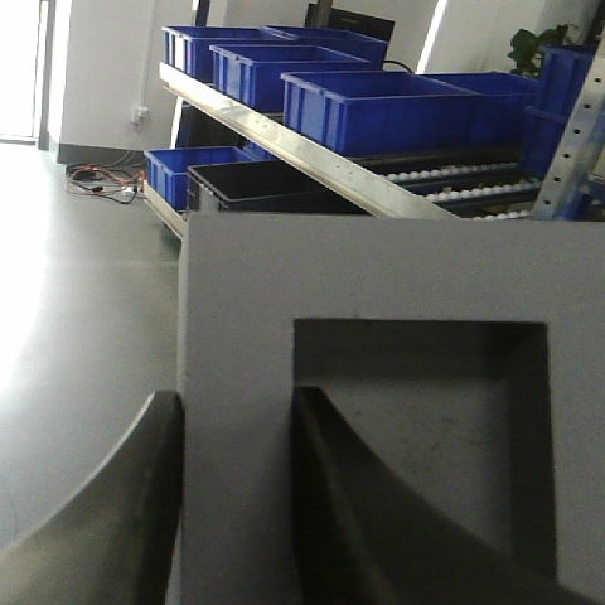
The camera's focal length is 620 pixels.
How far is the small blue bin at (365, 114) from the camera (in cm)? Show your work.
Real size ≈ 53.0 cm
Opposite edges: (285, 114), (472, 114)
Size in pixels = 472 - 285 = 187 px
Distance = focal length × real size / size in pixels = 620 × 53.0 / 187 = 175.7 cm
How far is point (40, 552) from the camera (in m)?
0.070
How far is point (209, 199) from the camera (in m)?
2.265
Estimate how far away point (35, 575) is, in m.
0.065
